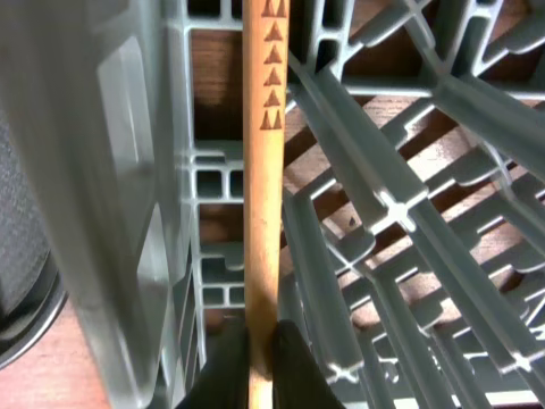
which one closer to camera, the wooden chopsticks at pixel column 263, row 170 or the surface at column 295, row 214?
the wooden chopsticks at pixel column 263, row 170
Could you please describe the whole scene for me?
A slim wooden stick with a row of dark triangle marks is held upright by dark gripper tips at the bottom of the view. Behind it is a plastic rack with slats and openings, resting on a brownish surface. Part of a round, dark object with a shiny rim shows at the left edge.
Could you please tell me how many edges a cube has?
A cube has twelve edges.
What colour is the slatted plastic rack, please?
Grey
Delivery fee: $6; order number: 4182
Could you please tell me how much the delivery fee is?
$6
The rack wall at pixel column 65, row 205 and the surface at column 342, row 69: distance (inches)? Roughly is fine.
5 inches
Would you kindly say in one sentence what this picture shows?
It shows a close view of a patterned wooden stick held in front of a slatted plastic rack.
